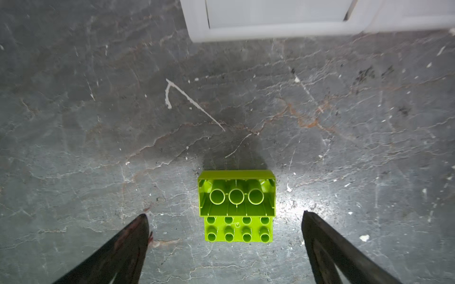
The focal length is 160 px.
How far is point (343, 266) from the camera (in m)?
0.06
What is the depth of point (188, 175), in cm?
15.5
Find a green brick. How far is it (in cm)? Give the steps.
Location: (237, 201)
Opposite edges: (199, 206), (275, 206)
Span in the image = 275 − 199 = 76 px
Actual span ≈ 6.3 cm
Depth = focal length × actual span ÷ span in the image = 160 × 6.3 ÷ 76 = 13.3 cm
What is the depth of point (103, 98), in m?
0.15
